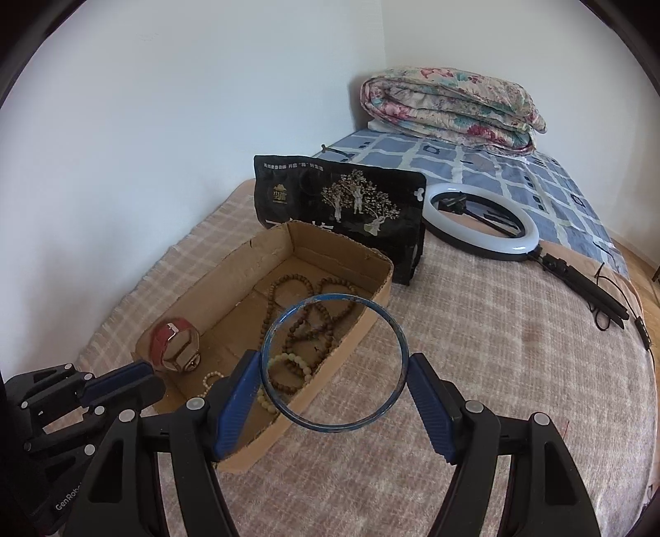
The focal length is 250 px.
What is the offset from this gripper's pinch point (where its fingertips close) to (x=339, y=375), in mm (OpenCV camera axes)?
(6, 53, 118)

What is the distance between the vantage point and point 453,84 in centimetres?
61.2

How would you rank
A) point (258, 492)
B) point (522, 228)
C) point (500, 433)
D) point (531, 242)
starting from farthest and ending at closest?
point (522, 228), point (531, 242), point (258, 492), point (500, 433)

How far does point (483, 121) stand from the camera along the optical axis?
0.688 metres

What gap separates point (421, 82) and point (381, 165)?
0.456m

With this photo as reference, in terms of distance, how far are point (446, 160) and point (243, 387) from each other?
0.824 metres

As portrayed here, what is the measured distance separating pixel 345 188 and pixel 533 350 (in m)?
0.302

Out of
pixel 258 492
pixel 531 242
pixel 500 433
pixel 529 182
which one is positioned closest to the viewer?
pixel 500 433

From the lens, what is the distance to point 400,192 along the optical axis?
247mm

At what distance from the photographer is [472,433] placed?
0.062 meters

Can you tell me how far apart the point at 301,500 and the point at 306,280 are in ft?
0.824

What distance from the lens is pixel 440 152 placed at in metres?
0.709

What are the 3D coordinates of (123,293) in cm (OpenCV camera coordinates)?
(-38.7, 1.2, 35.4)

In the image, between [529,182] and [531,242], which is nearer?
[531,242]

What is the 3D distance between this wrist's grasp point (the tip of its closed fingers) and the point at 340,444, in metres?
0.127

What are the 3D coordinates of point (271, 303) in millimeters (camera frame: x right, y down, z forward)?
(-73, 20, 303)

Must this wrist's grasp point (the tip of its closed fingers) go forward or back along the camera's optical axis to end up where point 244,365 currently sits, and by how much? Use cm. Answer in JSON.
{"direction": "back", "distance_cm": 2.7}

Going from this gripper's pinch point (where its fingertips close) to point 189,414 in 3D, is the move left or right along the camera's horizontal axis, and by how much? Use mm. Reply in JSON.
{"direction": "left", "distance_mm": 49}

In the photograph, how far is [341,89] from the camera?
75.3 cm

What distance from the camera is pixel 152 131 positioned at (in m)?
0.297

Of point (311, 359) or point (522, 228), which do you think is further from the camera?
point (522, 228)

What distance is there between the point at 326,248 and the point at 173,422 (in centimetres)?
27.8

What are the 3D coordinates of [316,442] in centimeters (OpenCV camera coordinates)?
(-1.4, 14.2, 20.1)

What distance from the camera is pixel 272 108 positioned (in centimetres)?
52.9

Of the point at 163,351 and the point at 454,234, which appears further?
the point at 454,234

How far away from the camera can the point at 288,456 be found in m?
0.193

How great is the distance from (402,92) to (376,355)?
972 mm
